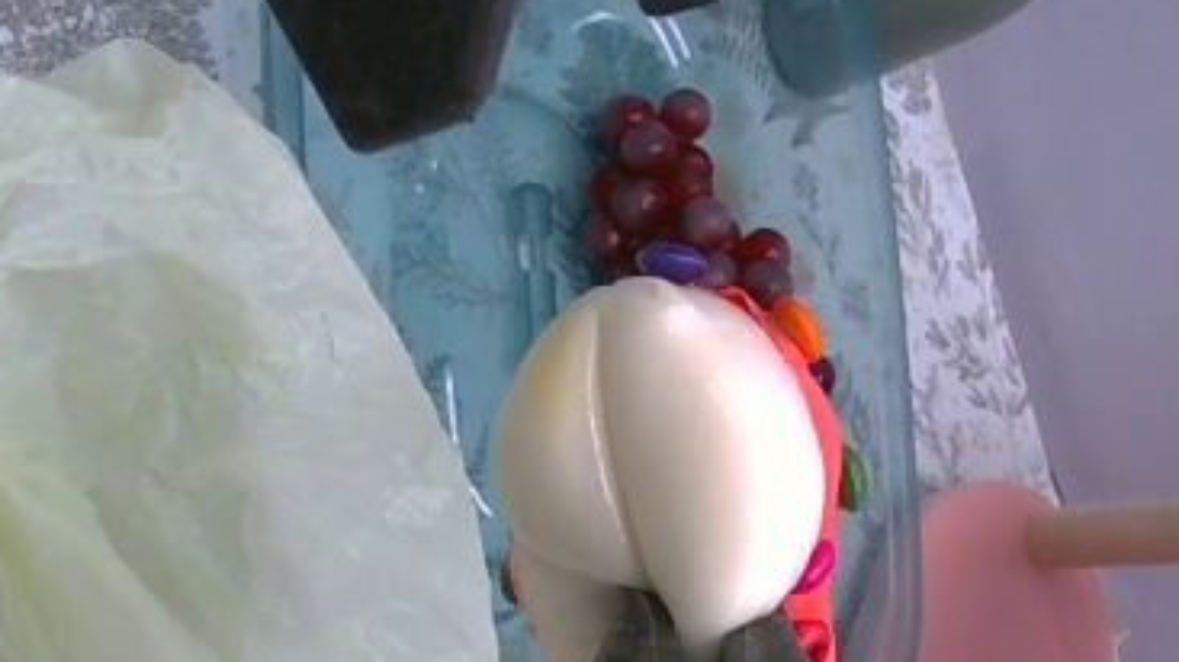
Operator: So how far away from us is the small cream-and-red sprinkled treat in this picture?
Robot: 12.7 centimeters.
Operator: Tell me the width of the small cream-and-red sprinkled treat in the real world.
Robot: 3.3 centimeters.
